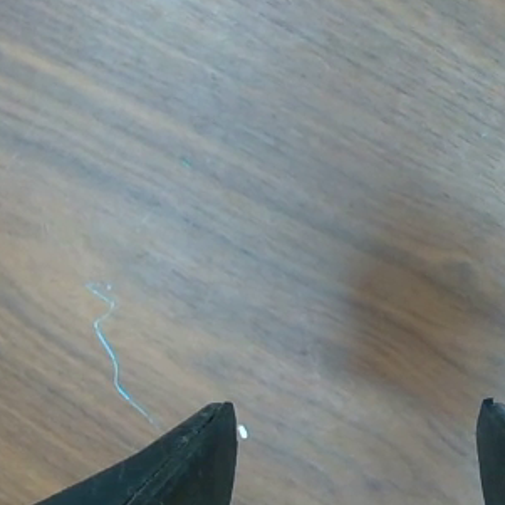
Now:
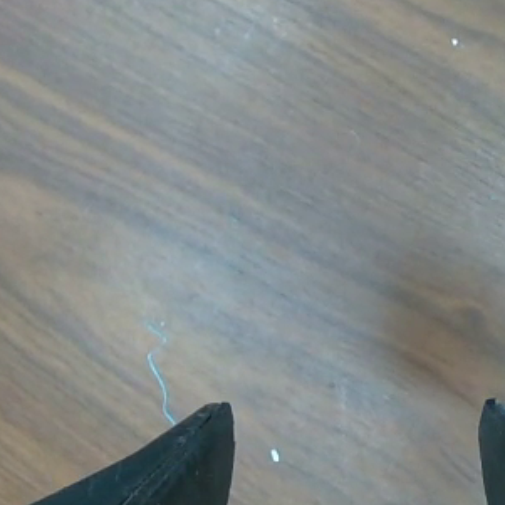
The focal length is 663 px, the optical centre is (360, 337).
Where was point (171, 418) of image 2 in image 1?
[127, 395]
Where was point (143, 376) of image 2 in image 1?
[90, 347]
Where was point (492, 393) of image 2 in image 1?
[484, 357]
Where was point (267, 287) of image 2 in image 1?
[227, 243]
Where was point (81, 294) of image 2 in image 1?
[13, 255]
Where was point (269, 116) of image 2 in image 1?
[222, 41]
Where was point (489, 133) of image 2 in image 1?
[478, 58]
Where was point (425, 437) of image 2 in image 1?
[409, 407]
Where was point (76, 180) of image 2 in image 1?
out of view
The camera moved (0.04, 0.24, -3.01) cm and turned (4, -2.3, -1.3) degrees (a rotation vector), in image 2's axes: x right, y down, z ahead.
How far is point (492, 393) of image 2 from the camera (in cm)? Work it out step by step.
Same point in image 1: (484, 357)
Lens distortion: small
With the camera's turn undone = (484, 357) rotated by (-4, 2.3, 1.3) degrees = (511, 407)
Shift in x = 511 − 492 = 19 px
Pixels from centre = 511 − 360 = 151 px
Depth = (focal length × move right − pixels from centre × move ahead) ÷ shift = (663 × 0.04 − 151 × (-3.01)) ÷ 19 = (26.52 − (-454.51)) ÷ 19 = 481.03 ÷ 19 = 25.3 cm
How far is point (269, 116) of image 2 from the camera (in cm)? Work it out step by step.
Same point in image 1: (222, 41)
Lens distortion: small
With the camera's turn undone = (222, 41) rotated by (-4, 2.3, 1.3) degrees = (259, 94)
Shift in y = 94 − 116 = -22 px
Pixels from centre = 94 − 337 = -243 px
Depth = (focal length × move down − pixels from centre × move ahead) ÷ shift = (663 × 0.24 − (-243) × (-3.01)) ÷ (-22) = (159.12 − 731.43) ÷ (-22) = -572.31 ÷ (-22) = 26.0 cm
